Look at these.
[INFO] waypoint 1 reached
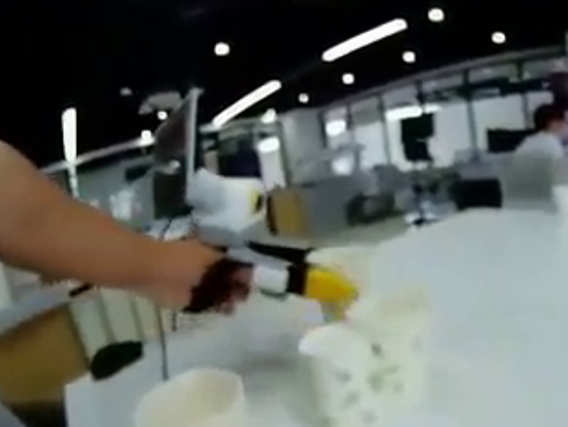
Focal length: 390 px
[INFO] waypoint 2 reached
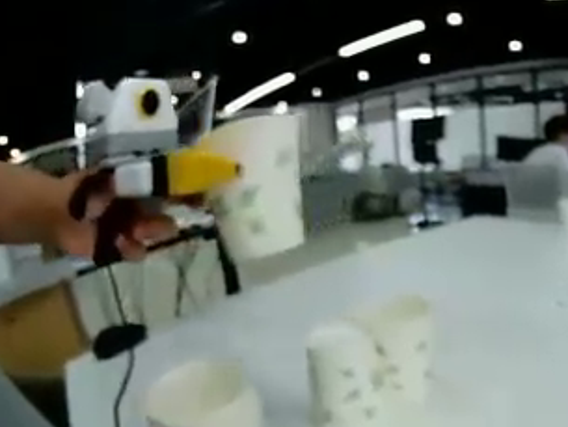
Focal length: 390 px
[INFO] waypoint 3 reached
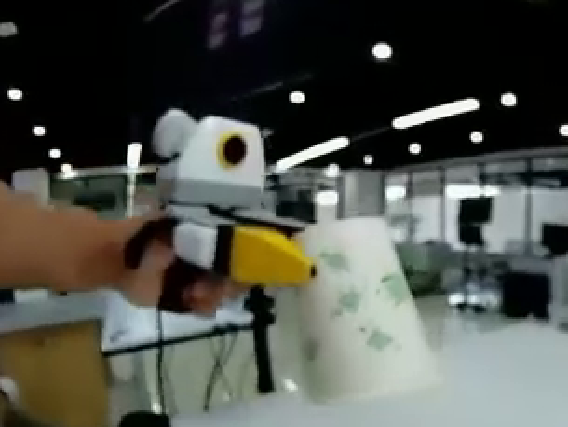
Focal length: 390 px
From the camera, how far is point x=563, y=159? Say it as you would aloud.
four hundred forty-four centimetres
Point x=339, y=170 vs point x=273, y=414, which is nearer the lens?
point x=273, y=414
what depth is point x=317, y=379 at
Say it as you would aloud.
seventeen centimetres
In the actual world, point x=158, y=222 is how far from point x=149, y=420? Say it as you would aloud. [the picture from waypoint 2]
eighteen centimetres
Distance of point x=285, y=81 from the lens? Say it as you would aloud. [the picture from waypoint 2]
six hundred three centimetres
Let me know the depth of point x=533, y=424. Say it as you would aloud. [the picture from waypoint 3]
forty-three centimetres
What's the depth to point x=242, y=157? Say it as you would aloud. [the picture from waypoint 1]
six hundred three centimetres
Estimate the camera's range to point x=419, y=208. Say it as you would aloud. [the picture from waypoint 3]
five hundred forty-four centimetres
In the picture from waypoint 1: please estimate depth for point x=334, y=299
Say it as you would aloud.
thirty-six centimetres
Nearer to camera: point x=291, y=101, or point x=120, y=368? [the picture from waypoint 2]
point x=120, y=368
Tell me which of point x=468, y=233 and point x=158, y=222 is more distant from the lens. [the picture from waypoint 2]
point x=468, y=233
